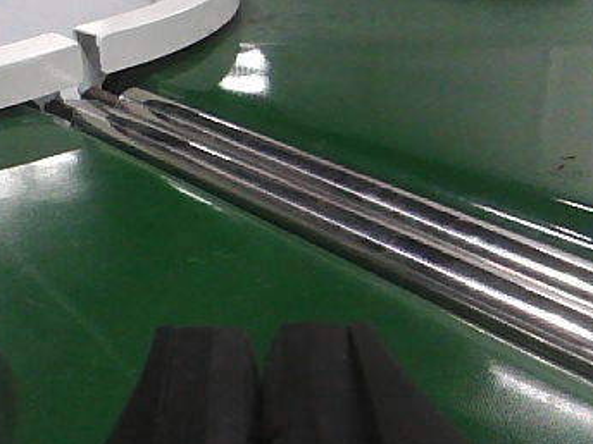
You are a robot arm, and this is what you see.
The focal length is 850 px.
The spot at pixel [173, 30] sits 70.1 cm from the camera.
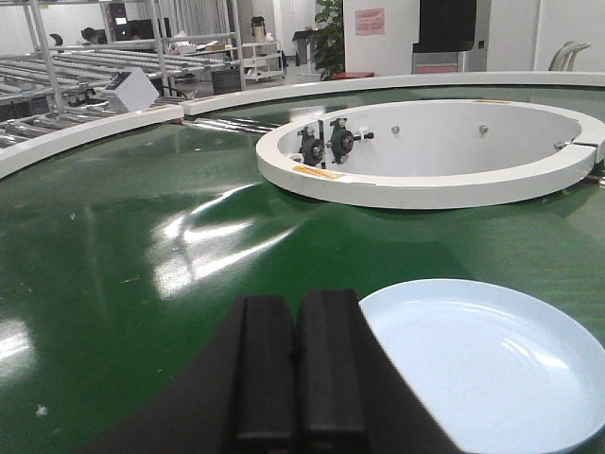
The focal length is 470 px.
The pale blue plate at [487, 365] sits 33.6 cm from the camera.
